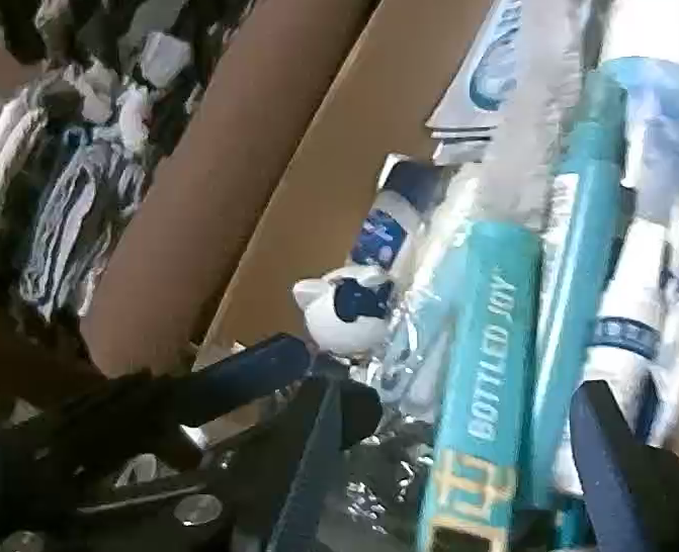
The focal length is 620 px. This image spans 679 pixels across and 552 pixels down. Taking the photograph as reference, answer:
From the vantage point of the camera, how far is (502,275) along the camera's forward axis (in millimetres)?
214

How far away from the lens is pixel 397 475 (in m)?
0.237

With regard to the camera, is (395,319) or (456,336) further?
(395,319)

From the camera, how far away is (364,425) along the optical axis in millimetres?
176

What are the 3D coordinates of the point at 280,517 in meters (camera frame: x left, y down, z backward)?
(0.009, 0.034, -0.084)

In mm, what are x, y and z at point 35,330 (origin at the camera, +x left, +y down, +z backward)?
(446, 84, -832)

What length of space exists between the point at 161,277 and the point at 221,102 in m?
0.254

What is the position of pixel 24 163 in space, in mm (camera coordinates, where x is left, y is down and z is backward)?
(455, -148, -799)

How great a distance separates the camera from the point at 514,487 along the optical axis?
0.195 meters

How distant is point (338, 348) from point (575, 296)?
4.32 inches

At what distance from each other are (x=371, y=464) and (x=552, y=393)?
3.22 inches

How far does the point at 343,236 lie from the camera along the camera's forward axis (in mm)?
365

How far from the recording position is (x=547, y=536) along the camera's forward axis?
0.668 feet

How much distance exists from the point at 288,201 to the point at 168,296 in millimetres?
517

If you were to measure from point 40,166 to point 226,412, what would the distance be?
0.739 metres

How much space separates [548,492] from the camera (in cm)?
19.6

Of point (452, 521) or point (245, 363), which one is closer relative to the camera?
point (452, 521)

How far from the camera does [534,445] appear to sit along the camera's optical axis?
0.200 meters

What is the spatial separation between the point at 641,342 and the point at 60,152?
84.8cm

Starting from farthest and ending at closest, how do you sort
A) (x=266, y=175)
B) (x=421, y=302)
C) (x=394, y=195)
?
(x=266, y=175), (x=394, y=195), (x=421, y=302)

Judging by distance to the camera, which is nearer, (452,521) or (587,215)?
(452,521)

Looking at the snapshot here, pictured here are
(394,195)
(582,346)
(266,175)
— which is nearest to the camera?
(582,346)

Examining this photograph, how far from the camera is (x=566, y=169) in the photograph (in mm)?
220
